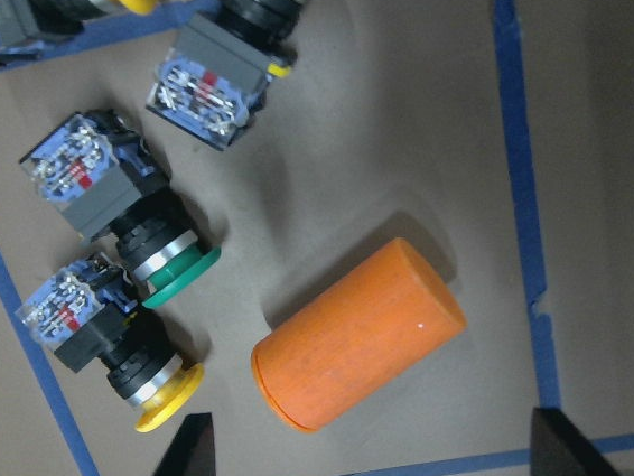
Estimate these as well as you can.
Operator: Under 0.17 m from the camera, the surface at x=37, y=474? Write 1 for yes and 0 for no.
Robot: 0
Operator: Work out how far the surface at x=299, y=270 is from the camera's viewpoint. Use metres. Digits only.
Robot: 0.236
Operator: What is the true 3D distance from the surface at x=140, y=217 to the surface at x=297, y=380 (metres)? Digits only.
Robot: 0.089
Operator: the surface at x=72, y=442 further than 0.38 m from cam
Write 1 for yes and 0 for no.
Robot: 0
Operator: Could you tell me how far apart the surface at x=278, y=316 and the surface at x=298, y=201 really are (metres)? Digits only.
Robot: 0.057
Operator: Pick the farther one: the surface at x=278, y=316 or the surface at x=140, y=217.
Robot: surface at x=278, y=316
